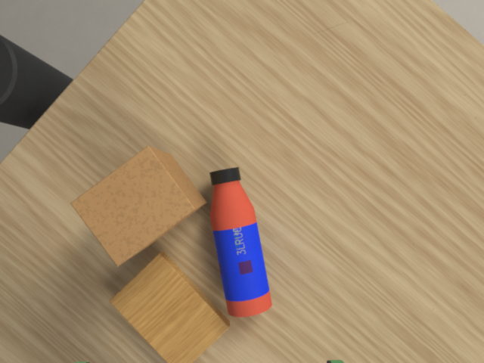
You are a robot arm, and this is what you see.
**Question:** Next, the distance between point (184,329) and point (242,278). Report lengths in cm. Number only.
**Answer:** 8.7

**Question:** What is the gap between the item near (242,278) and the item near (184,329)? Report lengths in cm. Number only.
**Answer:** 1.2

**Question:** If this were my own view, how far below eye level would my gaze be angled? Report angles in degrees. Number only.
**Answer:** 90

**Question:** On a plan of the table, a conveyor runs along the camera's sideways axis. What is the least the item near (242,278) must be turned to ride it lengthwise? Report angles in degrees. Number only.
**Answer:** 79

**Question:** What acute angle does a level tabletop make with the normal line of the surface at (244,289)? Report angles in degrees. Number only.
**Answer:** 88

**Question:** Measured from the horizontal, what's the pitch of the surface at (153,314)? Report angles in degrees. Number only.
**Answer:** 0

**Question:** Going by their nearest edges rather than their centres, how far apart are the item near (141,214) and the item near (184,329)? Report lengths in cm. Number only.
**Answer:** 1.3

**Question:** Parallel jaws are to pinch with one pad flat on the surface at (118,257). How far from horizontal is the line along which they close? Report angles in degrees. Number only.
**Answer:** 90

